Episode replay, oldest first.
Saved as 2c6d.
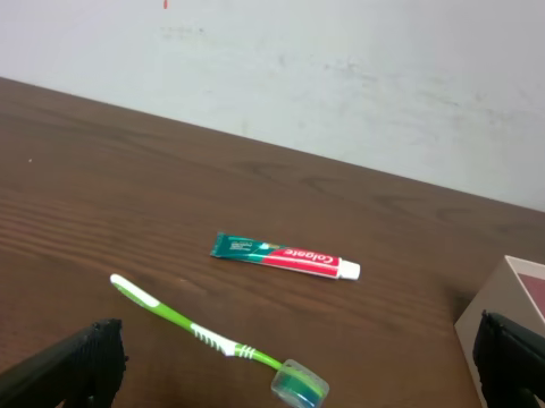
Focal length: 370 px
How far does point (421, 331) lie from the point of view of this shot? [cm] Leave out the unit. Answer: 33.6
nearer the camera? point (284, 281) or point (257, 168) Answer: point (284, 281)
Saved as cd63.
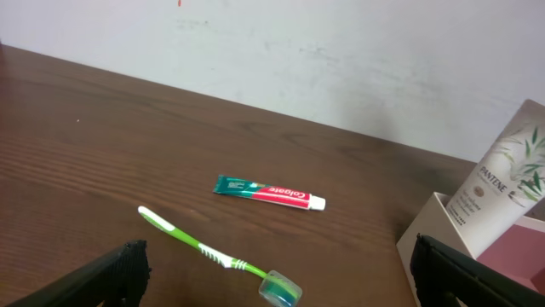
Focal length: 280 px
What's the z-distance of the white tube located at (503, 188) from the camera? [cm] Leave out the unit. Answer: 23.9
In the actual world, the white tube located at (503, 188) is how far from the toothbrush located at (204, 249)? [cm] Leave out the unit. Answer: 28.0
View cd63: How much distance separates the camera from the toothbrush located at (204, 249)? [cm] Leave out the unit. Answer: 27.6
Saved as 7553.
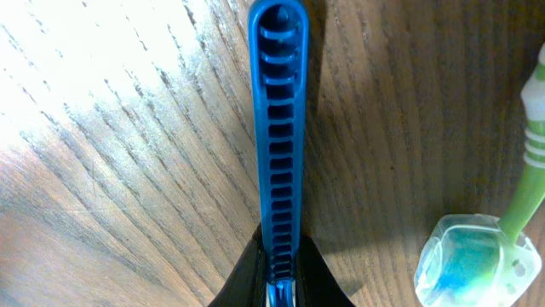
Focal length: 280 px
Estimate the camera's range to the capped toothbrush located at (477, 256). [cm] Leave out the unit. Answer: 7.9
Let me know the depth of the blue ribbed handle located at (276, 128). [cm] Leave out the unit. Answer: 6.8
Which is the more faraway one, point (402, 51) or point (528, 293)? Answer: point (528, 293)
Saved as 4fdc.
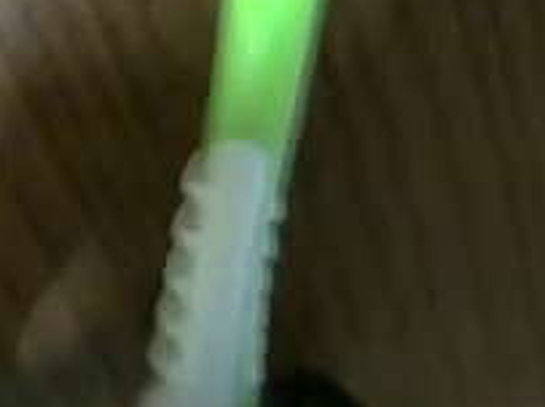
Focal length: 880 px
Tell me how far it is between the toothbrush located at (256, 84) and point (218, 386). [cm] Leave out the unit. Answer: 3.3
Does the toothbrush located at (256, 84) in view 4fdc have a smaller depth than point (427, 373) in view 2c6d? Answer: yes
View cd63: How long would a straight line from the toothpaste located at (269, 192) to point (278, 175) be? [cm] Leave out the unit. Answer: 6.6
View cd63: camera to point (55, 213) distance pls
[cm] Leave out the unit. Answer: 27.8
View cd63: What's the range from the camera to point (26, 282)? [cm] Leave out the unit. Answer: 22.0
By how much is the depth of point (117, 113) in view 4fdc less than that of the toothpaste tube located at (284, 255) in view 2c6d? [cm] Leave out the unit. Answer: 28.5
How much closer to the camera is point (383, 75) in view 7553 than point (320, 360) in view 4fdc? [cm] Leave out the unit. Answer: 3.7
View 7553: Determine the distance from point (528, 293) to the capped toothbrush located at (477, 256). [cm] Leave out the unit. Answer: 6.7
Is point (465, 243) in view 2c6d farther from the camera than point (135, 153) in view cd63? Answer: yes
